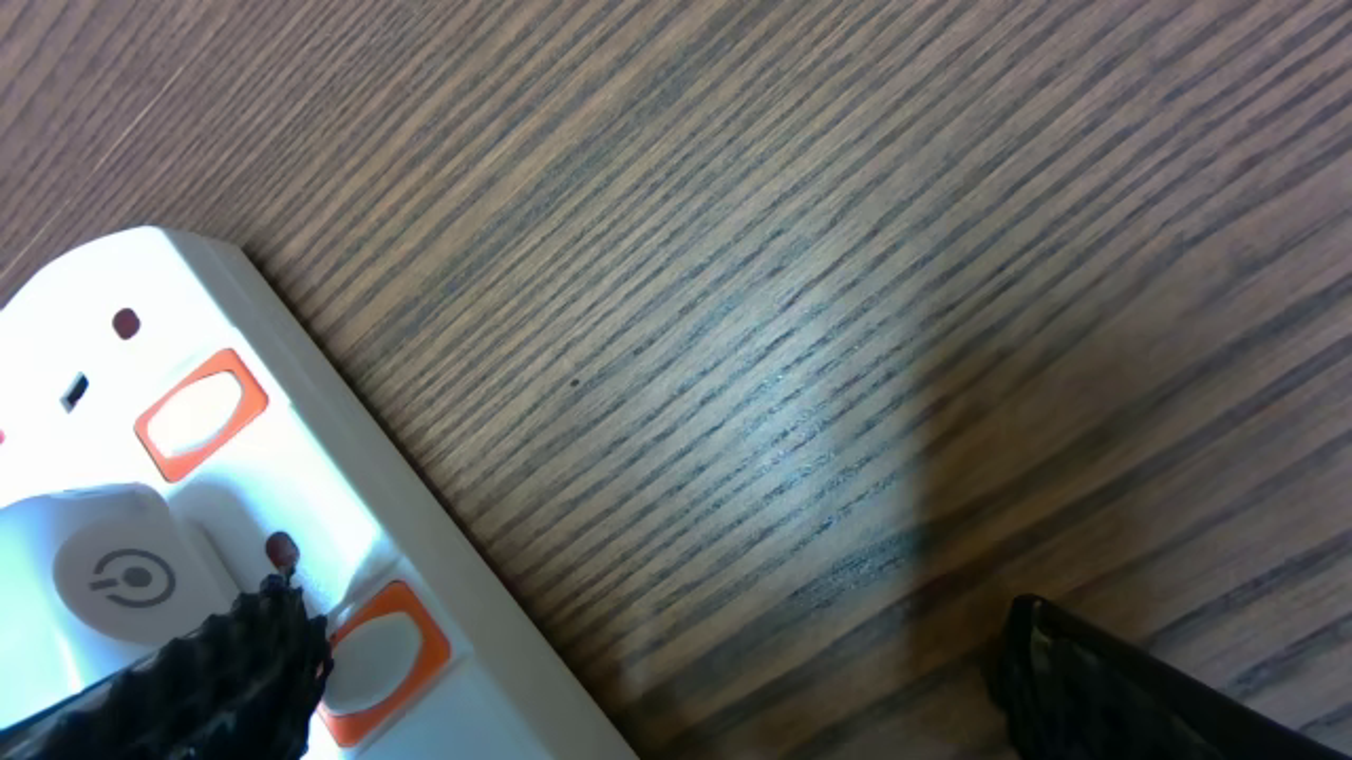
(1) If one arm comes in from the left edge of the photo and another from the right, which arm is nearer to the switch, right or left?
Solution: Left.
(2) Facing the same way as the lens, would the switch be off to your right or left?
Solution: Left.
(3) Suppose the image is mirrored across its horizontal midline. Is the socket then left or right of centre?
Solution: Left.
